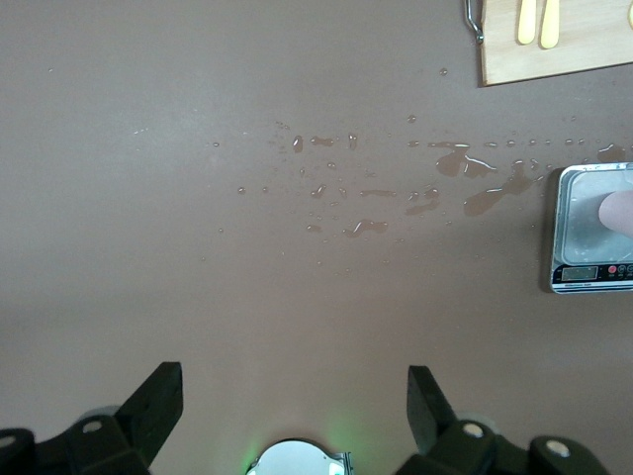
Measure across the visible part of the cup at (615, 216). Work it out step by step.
True span ~ 5.7 cm
Edge pixels: (615, 192), (615, 231)
Apparent span = 231 - 192 = 39 px
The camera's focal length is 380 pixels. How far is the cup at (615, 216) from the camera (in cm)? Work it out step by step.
Distance from the camera = focal length * true span / apparent span = 380 * 5.7 / 39 = 55.5 cm
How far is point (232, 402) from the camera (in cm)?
70.7
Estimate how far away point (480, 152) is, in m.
0.58
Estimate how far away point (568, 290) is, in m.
0.61
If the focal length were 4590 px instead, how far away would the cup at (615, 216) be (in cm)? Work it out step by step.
Distance from the camera = focal length * true span / apparent span = 4590 * 5.7 / 39 = 670.8 cm
